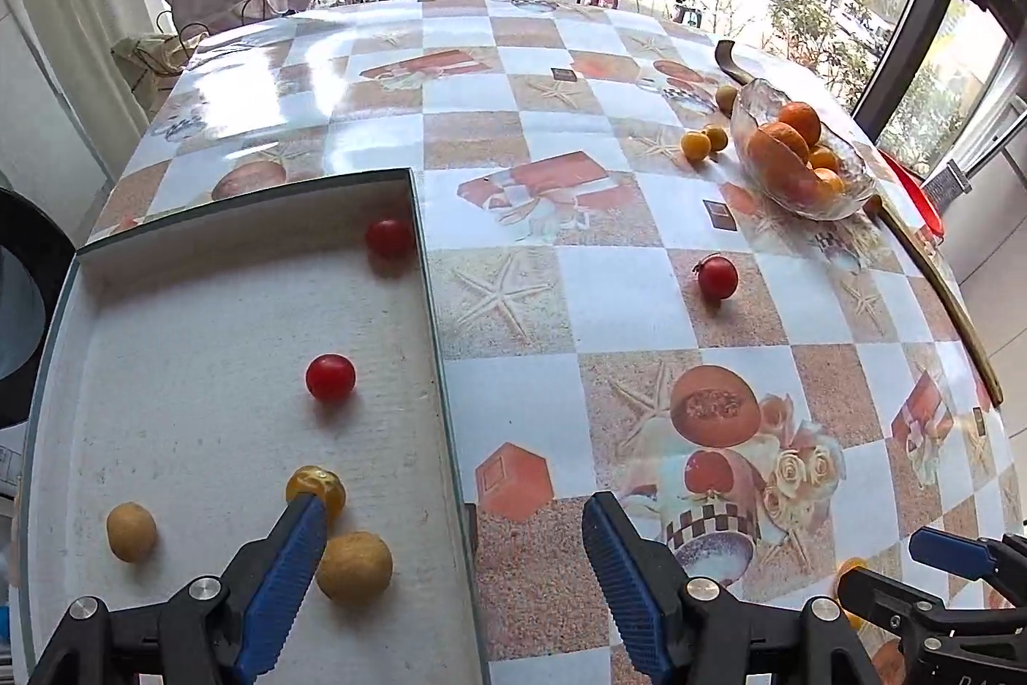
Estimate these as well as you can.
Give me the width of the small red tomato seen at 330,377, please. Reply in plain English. In reality, the small red tomato seen at 330,377 is 20 mm wide.
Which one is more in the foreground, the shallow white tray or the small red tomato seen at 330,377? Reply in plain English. Weighing the shallow white tray against the small red tomato seen at 330,377 for camera distance, the nearer is the small red tomato.
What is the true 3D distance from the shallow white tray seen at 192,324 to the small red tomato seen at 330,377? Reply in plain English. As the crow flies, the shallow white tray seen at 192,324 to the small red tomato seen at 330,377 is 96 mm.
